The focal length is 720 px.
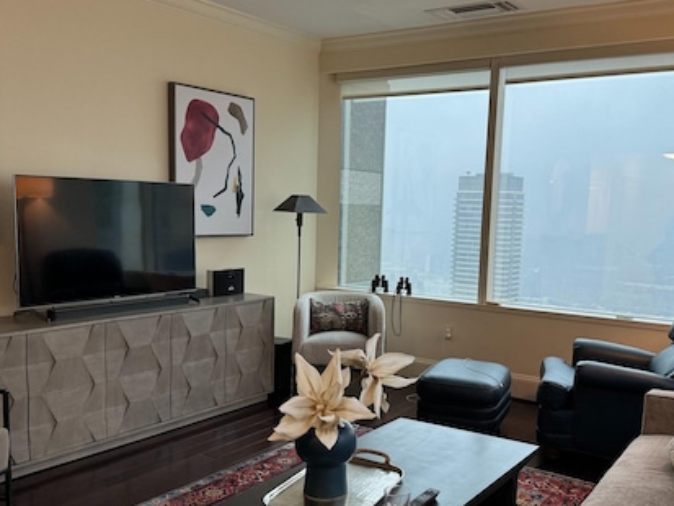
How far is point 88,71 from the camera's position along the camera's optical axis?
448 cm

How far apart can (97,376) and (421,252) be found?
112 inches

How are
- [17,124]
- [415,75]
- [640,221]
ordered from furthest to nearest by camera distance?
[415,75]
[640,221]
[17,124]

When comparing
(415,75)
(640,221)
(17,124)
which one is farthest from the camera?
(415,75)

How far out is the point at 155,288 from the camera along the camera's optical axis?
15.2ft

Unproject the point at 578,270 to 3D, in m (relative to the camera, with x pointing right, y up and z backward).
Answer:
(1.74, -0.12, -5.13)

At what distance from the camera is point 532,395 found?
17.0ft

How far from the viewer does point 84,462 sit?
12.7 ft

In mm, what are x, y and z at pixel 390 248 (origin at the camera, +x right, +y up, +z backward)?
(457, 31, -6069)

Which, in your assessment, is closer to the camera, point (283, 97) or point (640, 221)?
point (640, 221)

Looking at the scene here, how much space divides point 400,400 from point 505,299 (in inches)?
44.3

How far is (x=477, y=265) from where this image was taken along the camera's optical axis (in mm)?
5562

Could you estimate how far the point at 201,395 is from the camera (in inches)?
181

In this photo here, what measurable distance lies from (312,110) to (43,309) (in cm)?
296

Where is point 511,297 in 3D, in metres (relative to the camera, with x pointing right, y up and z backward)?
(1.33, -0.34, -5.44)

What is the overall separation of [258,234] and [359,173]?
1.08 metres

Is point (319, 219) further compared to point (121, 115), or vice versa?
point (319, 219)

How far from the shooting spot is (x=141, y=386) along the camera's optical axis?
13.9 ft

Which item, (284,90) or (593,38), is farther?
(284,90)

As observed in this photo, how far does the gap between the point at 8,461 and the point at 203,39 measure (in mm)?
3200

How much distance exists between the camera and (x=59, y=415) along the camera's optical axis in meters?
3.79

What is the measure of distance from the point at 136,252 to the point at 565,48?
10.5ft

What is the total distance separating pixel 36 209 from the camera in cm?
394
